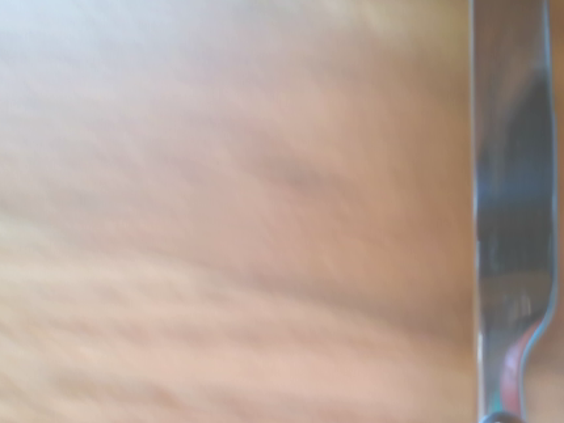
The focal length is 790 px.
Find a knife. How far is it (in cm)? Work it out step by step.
Location: (514, 146)
Edges: (476, 288), (556, 290)
Span in the image = √((556 − 476)² + (290 − 288)²) = 80 px
True span ≈ 1.4 cm
Distance from the camera = focal length × true span ÷ span in the image = 790 × 1.4 ÷ 80 = 13.8 cm
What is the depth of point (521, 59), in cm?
13.7
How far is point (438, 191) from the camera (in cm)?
13.9
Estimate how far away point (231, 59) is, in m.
0.137
